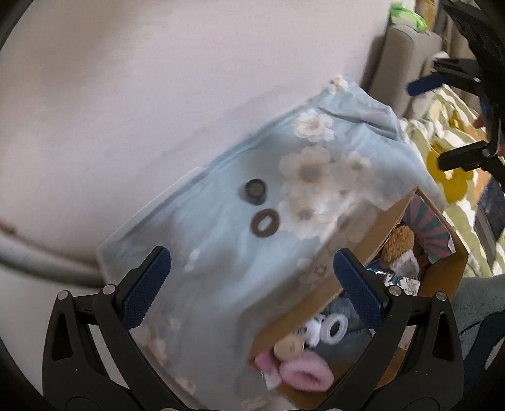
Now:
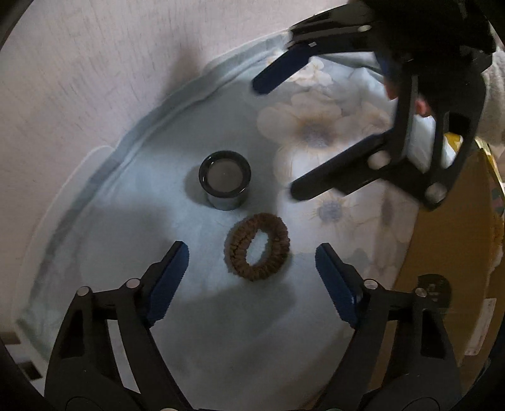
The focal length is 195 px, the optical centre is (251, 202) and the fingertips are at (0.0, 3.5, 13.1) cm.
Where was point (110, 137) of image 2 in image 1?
[204, 162]
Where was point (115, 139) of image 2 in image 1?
[207, 163]
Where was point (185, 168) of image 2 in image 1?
[239, 182]
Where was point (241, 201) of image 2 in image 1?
[261, 202]
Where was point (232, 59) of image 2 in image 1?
[273, 122]
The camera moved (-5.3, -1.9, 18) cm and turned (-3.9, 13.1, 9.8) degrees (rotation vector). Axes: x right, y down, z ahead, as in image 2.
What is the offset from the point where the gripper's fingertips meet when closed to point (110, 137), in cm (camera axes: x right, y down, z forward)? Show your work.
Same point in image 1: (204, 162)
Lens distortion: too large to triangulate
Depth by eye ≈ 13.6 cm
Right of the camera ≈ -12.8 cm
Down from the camera ≈ -5.9 cm
From the fingertips = (right, down, depth) - fingertips = (-12.8, -5.9, 13.6) - (0.0, 3.5, 13.1) = (-12.8, -9.4, 0.5) cm
Would closing now pinch that exact spot? no
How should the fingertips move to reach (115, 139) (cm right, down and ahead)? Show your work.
Same point in image 1: (207, 163)
Lens distortion: too large to triangulate
Depth by eye ≈ 14.0 cm
Right of the camera ≈ -12.5 cm
Down from the camera ≈ -5.8 cm
From the fingertips = (right, down, depth) - fingertips = (-12.5, -5.8, 14.0) - (0.0, 3.5, 13.1) = (-12.5, -9.3, 0.9) cm
Would closing now pinch that exact spot? no
